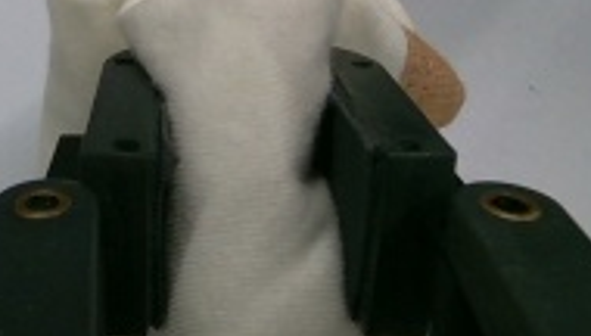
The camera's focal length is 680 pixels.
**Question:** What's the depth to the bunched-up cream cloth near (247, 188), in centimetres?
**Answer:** 9.2 centimetres.

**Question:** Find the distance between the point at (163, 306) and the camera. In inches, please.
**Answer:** 3.5 inches.

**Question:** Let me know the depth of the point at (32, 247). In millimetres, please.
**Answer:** 64 millimetres.

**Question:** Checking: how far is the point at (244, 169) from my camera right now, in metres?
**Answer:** 0.092 metres.

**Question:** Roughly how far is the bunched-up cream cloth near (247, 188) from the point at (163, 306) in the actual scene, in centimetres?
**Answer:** 1.9 centimetres.

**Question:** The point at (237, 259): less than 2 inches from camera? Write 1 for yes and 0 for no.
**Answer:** 0

